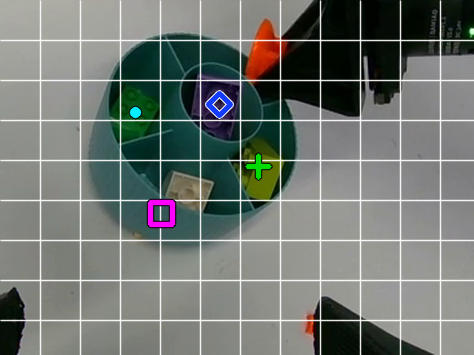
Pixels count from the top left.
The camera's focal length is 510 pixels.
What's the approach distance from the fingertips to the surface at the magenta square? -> ~157 mm.
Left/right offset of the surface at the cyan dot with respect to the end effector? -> Left: 35 mm.
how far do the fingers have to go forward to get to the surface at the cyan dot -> ~245 mm.
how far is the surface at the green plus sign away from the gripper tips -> ~220 mm.
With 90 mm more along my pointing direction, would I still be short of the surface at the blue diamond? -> Yes.
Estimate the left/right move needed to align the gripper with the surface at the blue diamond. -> Right: 27 mm.
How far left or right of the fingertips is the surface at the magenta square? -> Left: 12 mm.
